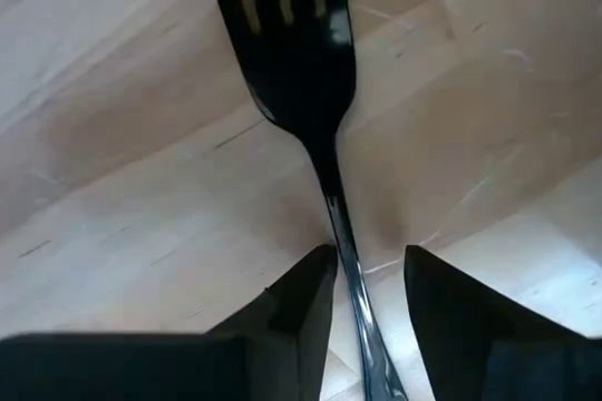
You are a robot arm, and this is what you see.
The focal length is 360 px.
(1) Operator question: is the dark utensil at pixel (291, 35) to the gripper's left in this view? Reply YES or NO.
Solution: YES
